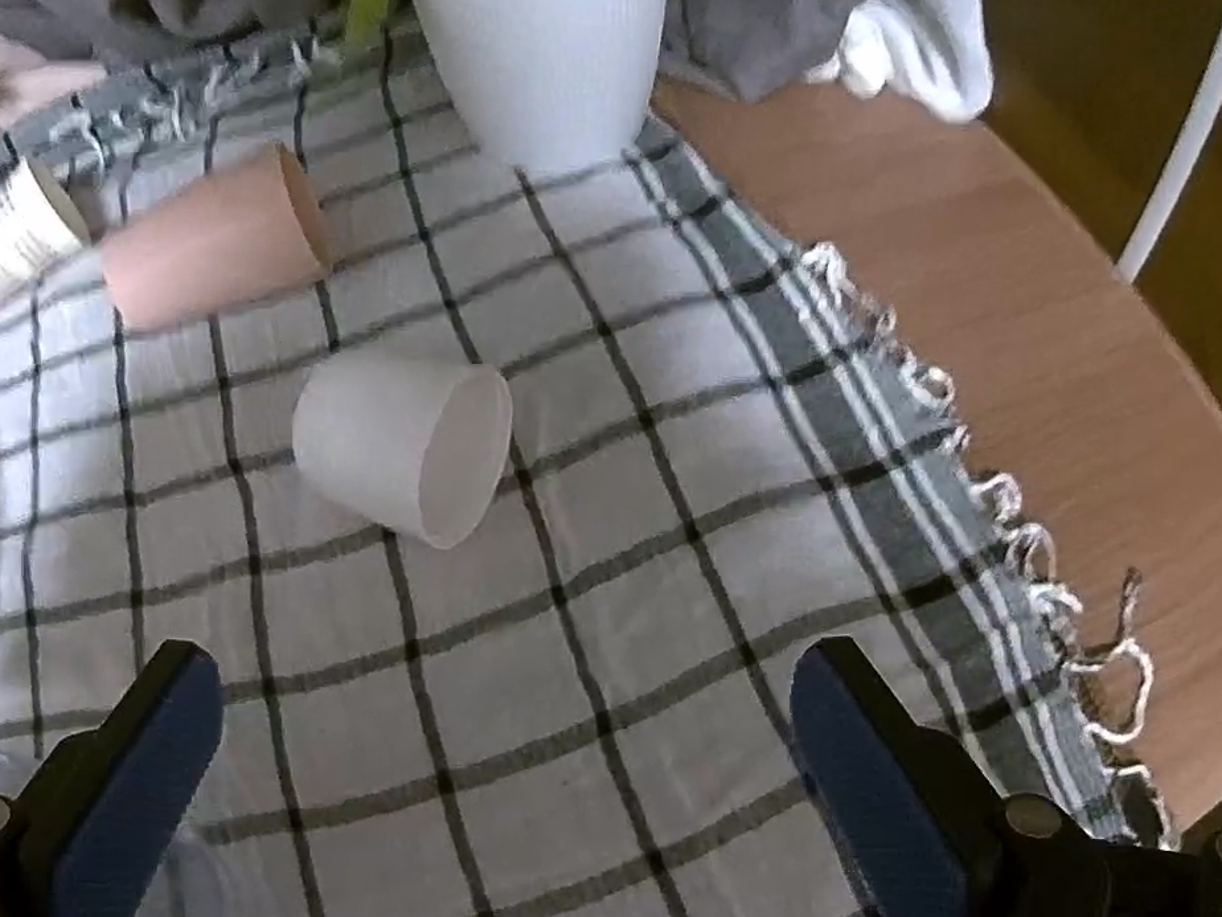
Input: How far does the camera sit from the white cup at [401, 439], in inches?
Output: 10.9 in
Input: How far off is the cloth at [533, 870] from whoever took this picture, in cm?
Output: 24.4 cm
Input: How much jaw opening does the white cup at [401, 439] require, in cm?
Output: 8.3 cm
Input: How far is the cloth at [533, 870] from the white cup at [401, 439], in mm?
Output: 154 mm
